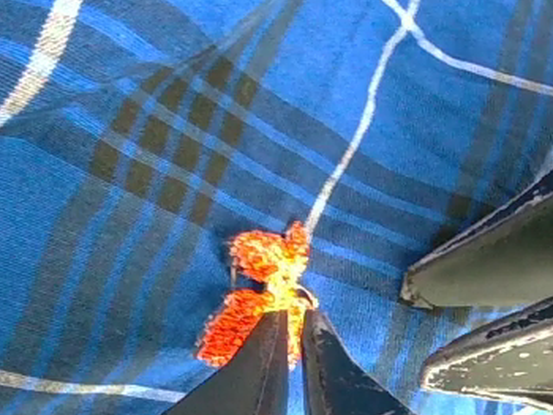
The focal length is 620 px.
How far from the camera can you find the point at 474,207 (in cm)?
18.5

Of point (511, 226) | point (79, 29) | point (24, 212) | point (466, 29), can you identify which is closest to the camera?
point (79, 29)

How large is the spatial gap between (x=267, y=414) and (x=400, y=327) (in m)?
0.10

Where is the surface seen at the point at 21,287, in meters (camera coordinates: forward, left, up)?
(0.119, 0.049, -0.016)

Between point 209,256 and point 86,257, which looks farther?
point 209,256

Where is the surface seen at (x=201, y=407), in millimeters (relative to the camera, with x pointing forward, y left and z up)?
(87, 11, -29)

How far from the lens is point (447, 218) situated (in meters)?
0.18

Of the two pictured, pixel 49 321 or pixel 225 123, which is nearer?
pixel 49 321

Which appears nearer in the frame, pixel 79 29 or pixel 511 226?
pixel 79 29

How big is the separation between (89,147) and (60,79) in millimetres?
31

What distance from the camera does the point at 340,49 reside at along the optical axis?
0.545ft

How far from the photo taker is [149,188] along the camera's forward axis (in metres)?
0.14

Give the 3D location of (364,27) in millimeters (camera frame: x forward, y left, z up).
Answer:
(171, -24, 49)

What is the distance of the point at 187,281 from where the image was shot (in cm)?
14.5

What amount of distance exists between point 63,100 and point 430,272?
0.12 metres

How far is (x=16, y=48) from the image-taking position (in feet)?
0.29

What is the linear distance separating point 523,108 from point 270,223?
9.4 centimetres

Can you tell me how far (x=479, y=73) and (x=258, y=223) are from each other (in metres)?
0.09

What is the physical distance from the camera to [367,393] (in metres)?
0.09

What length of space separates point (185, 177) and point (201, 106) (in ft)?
0.05

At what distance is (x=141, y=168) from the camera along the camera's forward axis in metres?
0.13

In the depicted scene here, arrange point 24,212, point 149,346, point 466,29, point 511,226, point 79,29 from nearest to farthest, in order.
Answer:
point 79,29 → point 24,212 → point 149,346 → point 511,226 → point 466,29

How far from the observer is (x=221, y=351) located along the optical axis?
14.7 cm
